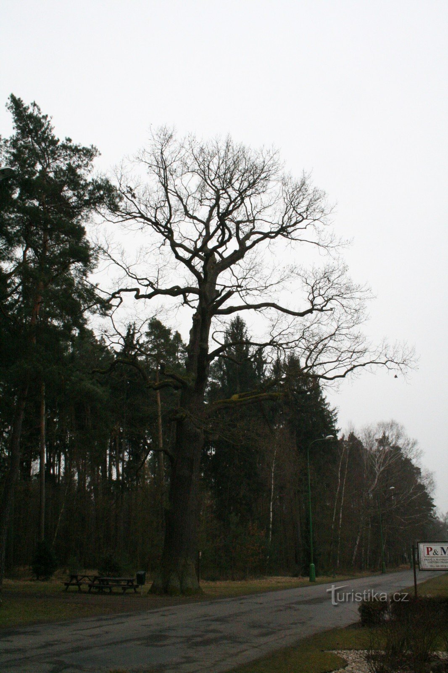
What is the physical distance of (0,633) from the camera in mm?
10883

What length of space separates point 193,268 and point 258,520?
28.1 metres

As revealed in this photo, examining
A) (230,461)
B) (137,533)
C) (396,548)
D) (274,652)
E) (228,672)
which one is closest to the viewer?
(228,672)

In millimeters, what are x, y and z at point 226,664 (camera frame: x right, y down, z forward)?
(39, 4625, 8078)

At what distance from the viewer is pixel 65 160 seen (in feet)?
68.4

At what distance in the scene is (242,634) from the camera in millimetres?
10922

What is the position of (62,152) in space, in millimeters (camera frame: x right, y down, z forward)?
(-5886, -6713, 20844)

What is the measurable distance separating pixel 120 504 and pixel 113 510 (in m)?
1.09

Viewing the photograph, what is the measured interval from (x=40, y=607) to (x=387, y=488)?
44097 millimetres

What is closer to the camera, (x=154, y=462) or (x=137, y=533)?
(x=137, y=533)

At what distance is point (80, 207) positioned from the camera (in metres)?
20.4

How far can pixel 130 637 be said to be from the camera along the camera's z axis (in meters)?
10.4

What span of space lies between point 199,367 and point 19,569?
2048 centimetres

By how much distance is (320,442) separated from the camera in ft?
174

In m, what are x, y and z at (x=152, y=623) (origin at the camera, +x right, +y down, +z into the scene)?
(-1.55, 6.23, 12.45)

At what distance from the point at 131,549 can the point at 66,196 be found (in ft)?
70.6

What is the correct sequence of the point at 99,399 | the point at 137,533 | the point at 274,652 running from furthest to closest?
1. the point at 137,533
2. the point at 99,399
3. the point at 274,652

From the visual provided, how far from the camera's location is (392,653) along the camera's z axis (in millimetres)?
7156

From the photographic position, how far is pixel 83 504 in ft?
116

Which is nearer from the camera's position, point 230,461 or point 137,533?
point 137,533

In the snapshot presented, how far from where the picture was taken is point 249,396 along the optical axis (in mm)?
20625

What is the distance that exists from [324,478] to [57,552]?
27150mm
